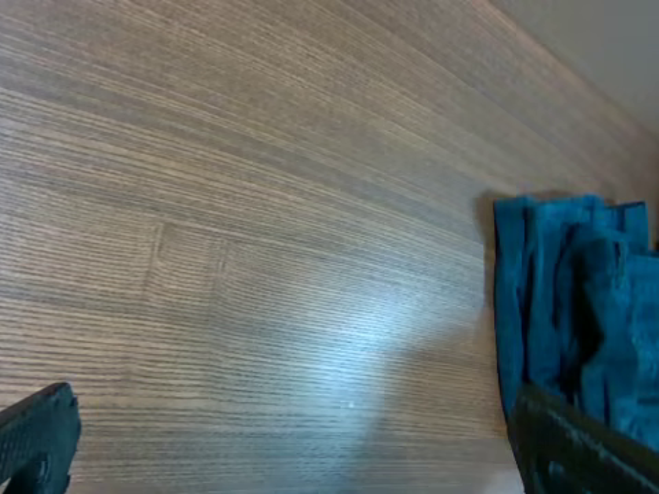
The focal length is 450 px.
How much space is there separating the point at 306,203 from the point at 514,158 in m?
0.234

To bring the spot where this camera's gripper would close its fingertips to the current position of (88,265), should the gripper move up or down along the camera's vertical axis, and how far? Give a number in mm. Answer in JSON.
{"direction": "up", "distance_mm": 25}

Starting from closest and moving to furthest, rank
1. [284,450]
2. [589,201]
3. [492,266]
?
[284,450] < [492,266] < [589,201]

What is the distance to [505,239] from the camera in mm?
388

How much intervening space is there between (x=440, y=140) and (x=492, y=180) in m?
0.069

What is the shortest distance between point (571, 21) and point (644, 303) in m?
0.282

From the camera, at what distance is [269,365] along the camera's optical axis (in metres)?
0.254

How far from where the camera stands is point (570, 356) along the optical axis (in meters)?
0.401

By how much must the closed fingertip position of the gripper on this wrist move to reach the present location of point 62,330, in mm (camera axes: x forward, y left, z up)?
(99, 114, -4)

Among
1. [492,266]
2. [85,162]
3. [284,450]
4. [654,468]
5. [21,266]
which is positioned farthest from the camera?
[492,266]

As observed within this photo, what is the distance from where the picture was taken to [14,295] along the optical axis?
0.184 m

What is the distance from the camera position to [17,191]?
189mm

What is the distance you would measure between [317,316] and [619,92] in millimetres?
479

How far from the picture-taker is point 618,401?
0.390 m

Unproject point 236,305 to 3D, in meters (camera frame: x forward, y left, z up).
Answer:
(0.245, 0.052, -0.033)

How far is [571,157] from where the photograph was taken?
1.571 feet

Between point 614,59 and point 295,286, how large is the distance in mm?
438

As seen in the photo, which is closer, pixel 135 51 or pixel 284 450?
pixel 135 51

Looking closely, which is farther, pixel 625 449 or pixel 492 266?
pixel 492 266

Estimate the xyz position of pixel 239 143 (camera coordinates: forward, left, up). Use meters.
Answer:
(0.257, 0.053, 0.060)

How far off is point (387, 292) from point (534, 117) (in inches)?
10.28

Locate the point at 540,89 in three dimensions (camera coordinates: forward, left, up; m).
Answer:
(0.455, -0.208, 0.156)

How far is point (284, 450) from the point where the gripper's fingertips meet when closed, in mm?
180

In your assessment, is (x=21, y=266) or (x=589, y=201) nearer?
(x=21, y=266)

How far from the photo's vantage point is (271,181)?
26.6 centimetres

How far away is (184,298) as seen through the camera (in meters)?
0.229

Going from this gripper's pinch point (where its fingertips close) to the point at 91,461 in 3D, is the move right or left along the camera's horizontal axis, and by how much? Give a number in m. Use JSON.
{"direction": "left", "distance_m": 0.102}
